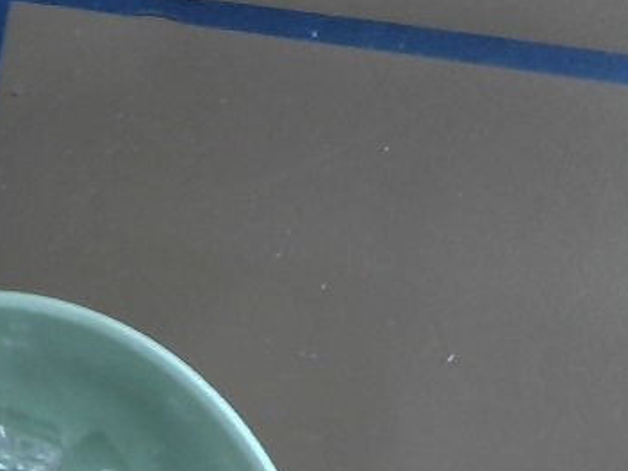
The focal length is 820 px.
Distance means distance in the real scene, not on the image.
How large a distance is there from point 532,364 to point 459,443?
0.04 metres

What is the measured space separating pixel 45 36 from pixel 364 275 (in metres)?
0.14

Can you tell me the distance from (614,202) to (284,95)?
4.60 inches

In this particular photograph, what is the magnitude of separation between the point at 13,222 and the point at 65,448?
0.11 m

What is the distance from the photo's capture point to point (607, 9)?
284 millimetres

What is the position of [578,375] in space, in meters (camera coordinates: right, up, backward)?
(0.088, -0.047, -0.286)

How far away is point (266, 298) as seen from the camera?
285 millimetres

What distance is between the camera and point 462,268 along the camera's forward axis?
0.937 ft

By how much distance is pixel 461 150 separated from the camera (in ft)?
0.94

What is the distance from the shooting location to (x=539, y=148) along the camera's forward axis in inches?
11.22

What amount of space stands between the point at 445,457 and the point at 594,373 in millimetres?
57

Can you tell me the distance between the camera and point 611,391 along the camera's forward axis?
28.6 centimetres

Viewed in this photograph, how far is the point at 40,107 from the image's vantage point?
284mm

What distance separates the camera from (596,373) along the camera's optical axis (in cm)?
28.6

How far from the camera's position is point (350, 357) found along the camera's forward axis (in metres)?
0.29

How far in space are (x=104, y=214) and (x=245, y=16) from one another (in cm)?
8.5

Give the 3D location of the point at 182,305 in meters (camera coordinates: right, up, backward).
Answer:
(-0.046, -0.025, -0.285)

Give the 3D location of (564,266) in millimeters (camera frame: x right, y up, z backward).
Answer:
(84, -10, -286)
